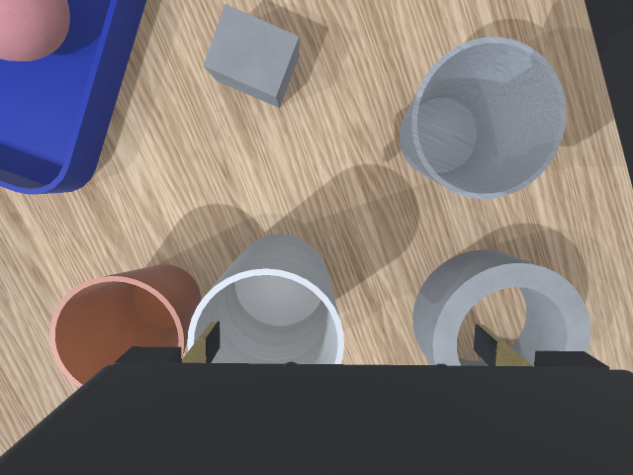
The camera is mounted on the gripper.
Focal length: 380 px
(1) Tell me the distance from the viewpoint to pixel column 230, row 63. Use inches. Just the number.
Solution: 9.3
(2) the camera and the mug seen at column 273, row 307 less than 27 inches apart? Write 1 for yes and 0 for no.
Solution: 1
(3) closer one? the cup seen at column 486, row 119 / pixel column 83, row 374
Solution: pixel column 83, row 374
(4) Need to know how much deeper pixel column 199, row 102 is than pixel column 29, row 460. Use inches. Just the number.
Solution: 8.7
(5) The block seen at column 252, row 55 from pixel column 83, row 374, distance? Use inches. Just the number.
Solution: 8.5
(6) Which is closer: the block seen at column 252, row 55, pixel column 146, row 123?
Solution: block seen at column 252, row 55
